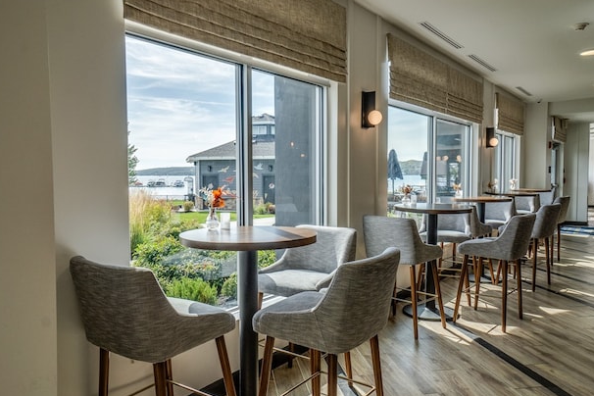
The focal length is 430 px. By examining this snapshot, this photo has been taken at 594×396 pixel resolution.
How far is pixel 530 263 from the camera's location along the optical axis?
20.2ft

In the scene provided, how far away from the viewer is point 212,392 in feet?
8.23

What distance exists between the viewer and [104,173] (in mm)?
2041

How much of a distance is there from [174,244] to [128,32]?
1.21m

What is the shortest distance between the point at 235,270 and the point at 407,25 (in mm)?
3006

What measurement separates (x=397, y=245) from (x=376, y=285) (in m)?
1.66

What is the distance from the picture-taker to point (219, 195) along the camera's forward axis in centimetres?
242

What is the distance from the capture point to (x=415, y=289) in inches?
135

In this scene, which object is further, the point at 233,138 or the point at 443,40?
the point at 443,40

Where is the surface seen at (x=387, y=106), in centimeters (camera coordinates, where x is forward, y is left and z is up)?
(428, -91, 92)

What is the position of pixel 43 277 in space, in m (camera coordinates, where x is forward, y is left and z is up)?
(1.51, 0.90, -0.28)

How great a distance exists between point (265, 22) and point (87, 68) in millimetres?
1237

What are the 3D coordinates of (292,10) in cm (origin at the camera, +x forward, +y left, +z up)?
(301, 3, 132)

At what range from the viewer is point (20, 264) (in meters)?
1.46

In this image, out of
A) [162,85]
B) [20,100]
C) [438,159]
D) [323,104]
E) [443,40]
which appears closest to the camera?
[20,100]

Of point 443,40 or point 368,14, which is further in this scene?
point 443,40

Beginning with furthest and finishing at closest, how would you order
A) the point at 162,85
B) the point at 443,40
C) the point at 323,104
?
the point at 443,40 > the point at 323,104 > the point at 162,85

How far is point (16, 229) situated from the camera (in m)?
1.45

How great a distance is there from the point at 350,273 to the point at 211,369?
4.21 ft

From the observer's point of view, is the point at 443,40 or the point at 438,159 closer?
the point at 443,40

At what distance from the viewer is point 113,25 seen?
2.07 meters

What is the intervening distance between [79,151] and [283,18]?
5.52 ft

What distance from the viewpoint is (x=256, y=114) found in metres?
3.04
